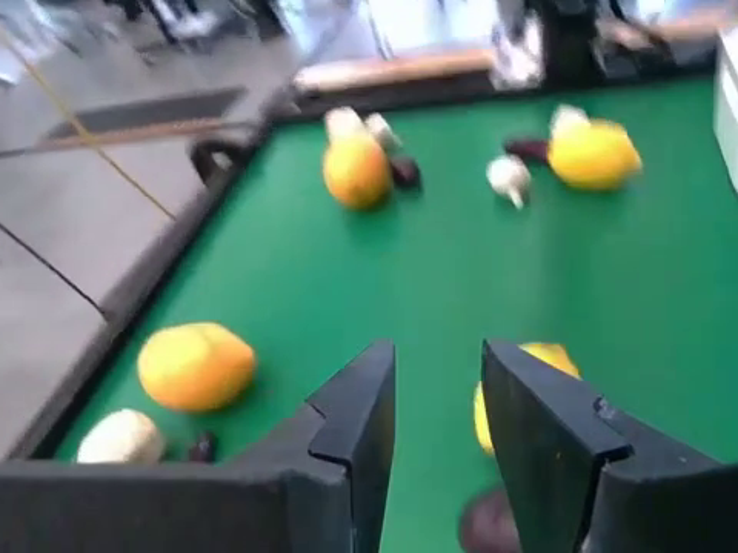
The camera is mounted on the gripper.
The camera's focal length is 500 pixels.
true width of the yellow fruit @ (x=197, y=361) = 7.4 centimeters.
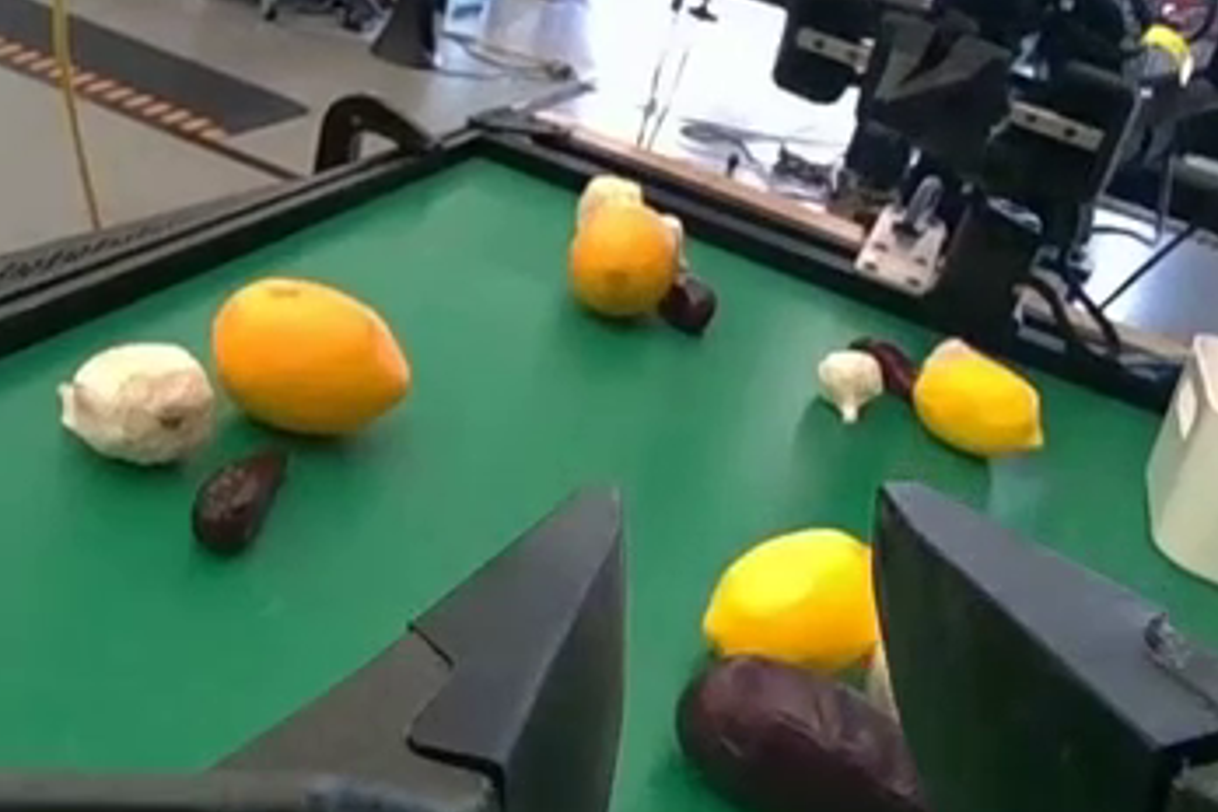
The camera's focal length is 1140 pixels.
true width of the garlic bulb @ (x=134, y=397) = 4.8 centimeters.
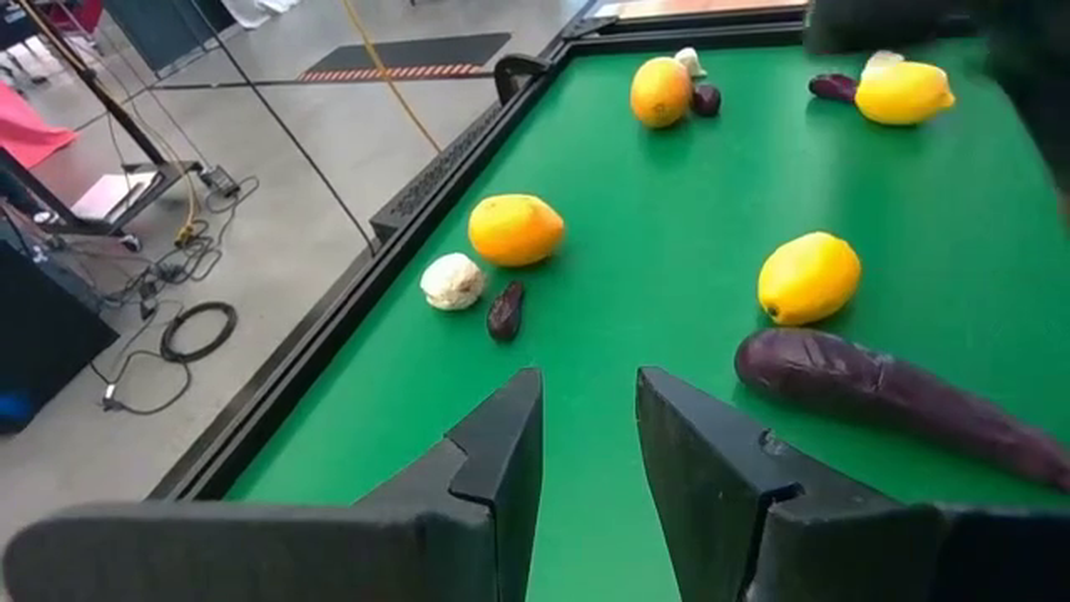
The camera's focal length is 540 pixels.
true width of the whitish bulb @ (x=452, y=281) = 4.6 centimeters.
